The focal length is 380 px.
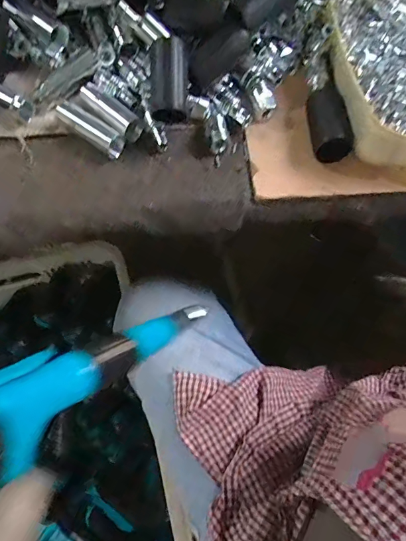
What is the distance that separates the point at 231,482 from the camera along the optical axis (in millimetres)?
357

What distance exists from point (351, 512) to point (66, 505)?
0.526 m

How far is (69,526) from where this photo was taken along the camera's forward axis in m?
0.552

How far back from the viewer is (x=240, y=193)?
37.4 centimetres

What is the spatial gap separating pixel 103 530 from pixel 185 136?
0.605 metres

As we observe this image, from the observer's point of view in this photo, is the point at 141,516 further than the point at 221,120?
Yes

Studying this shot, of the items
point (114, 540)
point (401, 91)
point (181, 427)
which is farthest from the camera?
point (114, 540)

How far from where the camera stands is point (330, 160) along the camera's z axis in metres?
0.377

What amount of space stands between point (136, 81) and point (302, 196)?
20.5 centimetres

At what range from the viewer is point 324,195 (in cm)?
36.9

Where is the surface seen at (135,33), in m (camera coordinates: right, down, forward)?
(-0.068, -0.229, 0.399)

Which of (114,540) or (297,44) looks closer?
(297,44)

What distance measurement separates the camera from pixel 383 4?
423mm

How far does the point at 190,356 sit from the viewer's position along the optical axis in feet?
1.412

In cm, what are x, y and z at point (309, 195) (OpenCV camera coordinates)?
(9.9, -6.7, 36.8)

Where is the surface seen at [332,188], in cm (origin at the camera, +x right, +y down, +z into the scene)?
(12.1, -7.3, 37.2)

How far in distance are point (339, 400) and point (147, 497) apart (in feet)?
1.377

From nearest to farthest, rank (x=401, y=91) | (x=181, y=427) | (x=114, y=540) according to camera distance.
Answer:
(x=401, y=91) < (x=181, y=427) < (x=114, y=540)

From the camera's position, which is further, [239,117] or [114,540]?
[114,540]

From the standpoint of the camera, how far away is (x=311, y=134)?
389 mm

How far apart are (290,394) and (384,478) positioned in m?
0.222

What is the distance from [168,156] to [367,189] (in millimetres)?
194

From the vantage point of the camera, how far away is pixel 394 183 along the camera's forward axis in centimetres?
37.3
